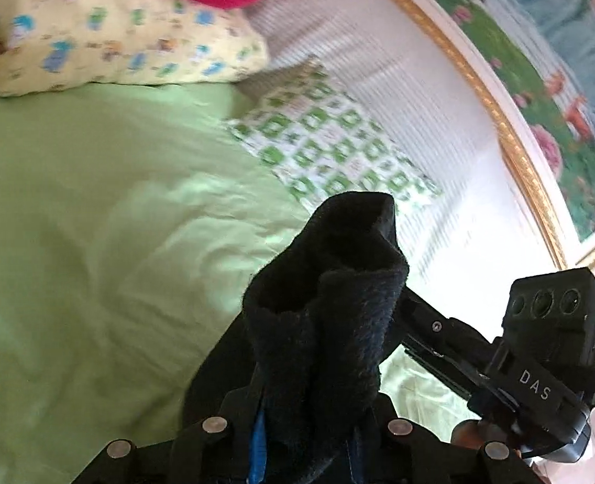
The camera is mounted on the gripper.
- The point at x=471, y=35 is how far from the camera, in centimetres? Just the number.
= 62.4
- Say the depth of the green-and-white checked pillow at pixel x=331, y=143. Report lengths in centimetres. Just the number.
= 52.7
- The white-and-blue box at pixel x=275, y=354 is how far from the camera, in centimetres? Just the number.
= White-and-blue box not found
- Pick the farther one: the point at x=331, y=326 or the point at x=151, y=68.
= point at x=151, y=68
